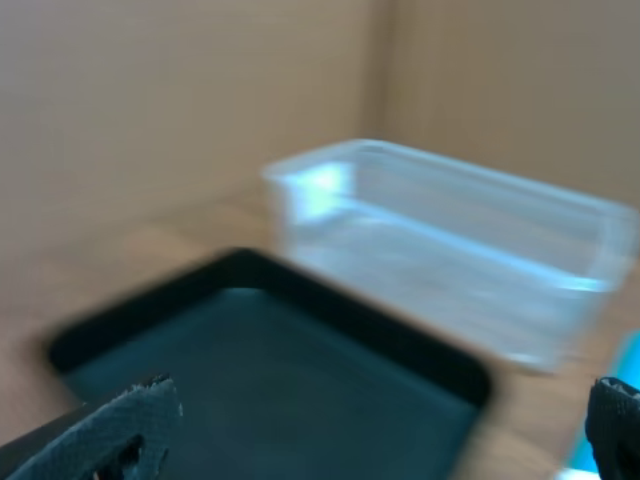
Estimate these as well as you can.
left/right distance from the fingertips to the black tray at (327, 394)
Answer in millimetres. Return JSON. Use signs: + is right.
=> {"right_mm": -41}
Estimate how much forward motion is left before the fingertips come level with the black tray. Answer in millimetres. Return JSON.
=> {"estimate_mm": 163}
